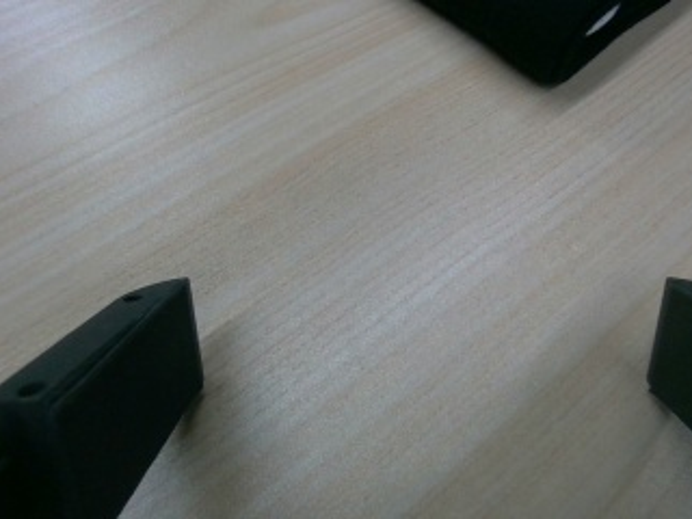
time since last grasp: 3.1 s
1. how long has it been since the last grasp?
3.1 s
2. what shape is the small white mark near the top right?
roughly oval
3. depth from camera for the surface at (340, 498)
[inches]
About 3.5 inches
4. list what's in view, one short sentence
Two dark gripper fingers, a light wood-grain surface, and part of a black object with a white mark.
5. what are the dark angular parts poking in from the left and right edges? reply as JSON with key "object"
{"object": "gripper fingers"}
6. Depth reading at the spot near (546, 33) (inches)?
About 5.0 inches
